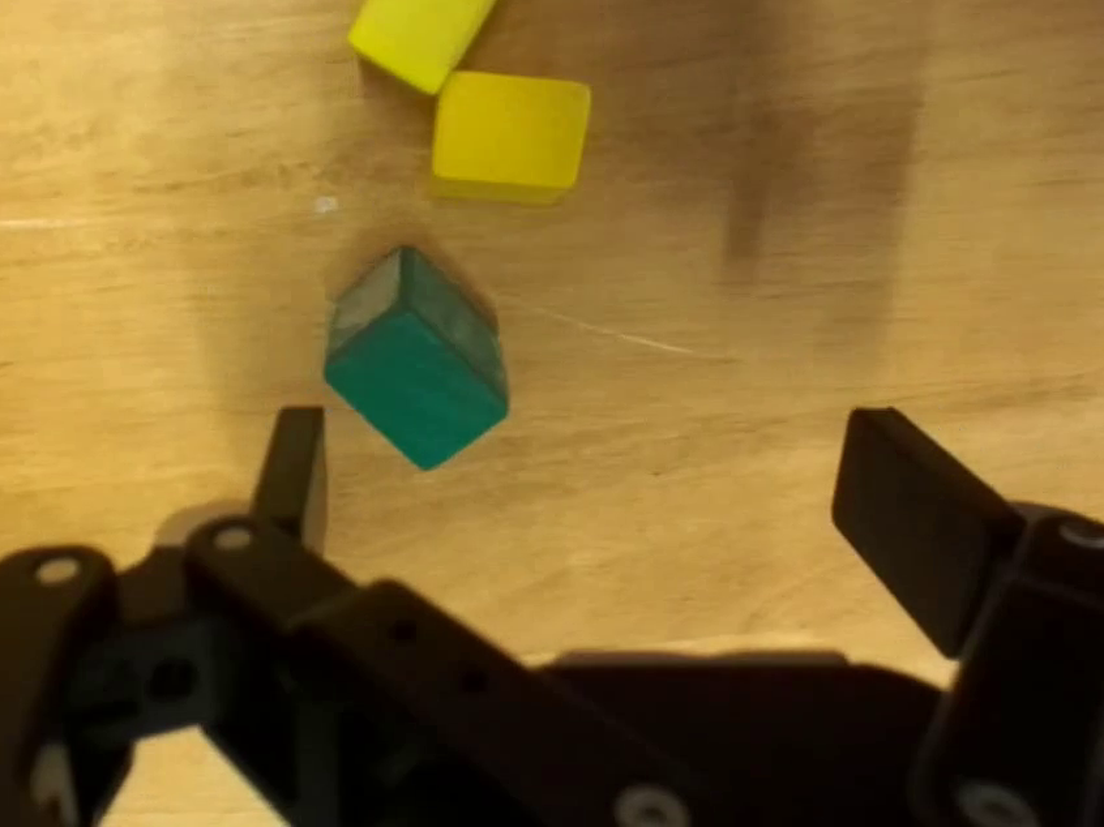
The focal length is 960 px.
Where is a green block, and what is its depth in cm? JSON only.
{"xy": [413, 359], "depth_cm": 18.7}
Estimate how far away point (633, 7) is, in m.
0.187
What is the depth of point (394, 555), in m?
0.256
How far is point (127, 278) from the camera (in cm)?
21.5
